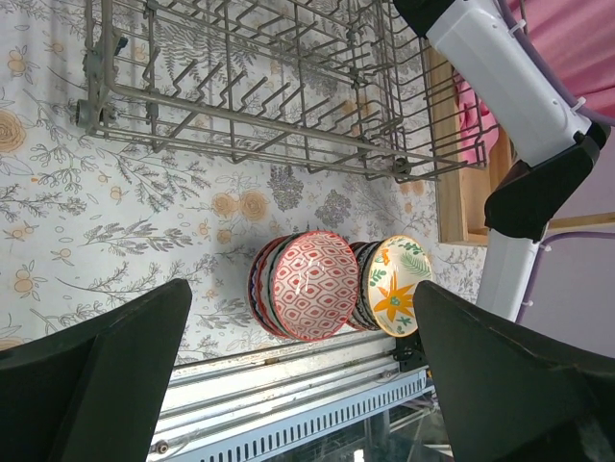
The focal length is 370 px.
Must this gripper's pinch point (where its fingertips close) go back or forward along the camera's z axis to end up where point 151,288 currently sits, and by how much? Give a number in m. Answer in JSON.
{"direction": "forward", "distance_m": 0.246}

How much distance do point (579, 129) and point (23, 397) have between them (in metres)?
0.46

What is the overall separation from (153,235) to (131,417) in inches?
12.96

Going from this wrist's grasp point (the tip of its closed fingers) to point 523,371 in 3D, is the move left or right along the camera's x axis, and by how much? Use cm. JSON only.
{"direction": "right", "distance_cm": 4.7}

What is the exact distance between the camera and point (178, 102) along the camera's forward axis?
342mm

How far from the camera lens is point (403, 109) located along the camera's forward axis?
27.87 inches

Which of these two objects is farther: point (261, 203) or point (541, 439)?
point (261, 203)

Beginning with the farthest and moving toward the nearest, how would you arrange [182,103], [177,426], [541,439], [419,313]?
[177,426] > [182,103] > [419,313] > [541,439]

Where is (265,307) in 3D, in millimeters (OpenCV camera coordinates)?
(-45, 72, 383)

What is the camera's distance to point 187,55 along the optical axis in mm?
449

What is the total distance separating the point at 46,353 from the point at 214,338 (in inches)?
14.75

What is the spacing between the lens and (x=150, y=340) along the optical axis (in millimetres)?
112

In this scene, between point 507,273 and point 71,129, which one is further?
point 507,273

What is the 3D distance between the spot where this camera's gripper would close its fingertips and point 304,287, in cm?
26.8

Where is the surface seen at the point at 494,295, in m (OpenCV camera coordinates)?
(0.237, 0.076, 0.476)

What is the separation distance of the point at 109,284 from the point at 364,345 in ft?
1.22

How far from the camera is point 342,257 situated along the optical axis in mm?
436

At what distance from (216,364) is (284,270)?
142 millimetres

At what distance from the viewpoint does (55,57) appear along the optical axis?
14.29 inches

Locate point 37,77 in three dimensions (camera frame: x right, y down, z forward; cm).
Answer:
(-26.0, -15.2, 35.2)

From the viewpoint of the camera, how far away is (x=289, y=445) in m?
0.48

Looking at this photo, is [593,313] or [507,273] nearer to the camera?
[507,273]

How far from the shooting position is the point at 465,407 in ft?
0.34

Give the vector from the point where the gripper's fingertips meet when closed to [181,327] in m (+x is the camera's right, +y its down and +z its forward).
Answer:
(-0.044, 0.015, -0.010)

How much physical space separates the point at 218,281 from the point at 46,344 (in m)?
0.36

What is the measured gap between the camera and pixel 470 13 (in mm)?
353

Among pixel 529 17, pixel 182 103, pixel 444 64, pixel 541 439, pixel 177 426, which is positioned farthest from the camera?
pixel 444 64
